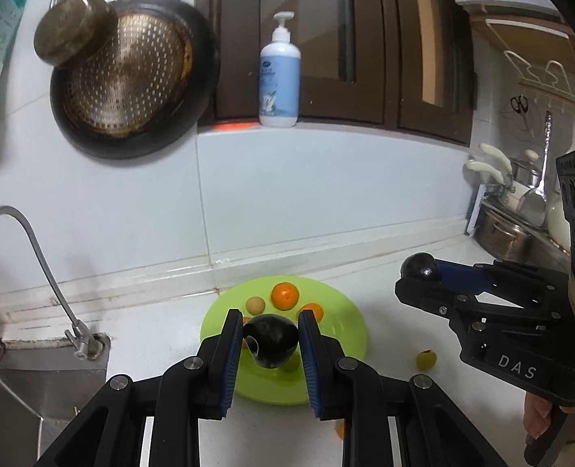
Operator: Tell me the distance from the viewpoint to the surface at [299, 175]. Give it in meters. Tell me briefly.
Robot: Depth: 0.380 m.
Operator: Give the depth of the surface at [239, 274] relative to the camera. Give it in meters. Answer in a sentence.
Robot: It's 0.402 m away.
Operator: From the camera, how far is the surface at [129, 184]? Give it in meters. Tell me briefly.
Robot: Depth: 0.288 m.
Operator: Need the closer of the surface at [134, 148] and the surface at [350, 189] to the camera. Tell me briefly.
Robot: Closer: the surface at [134, 148]
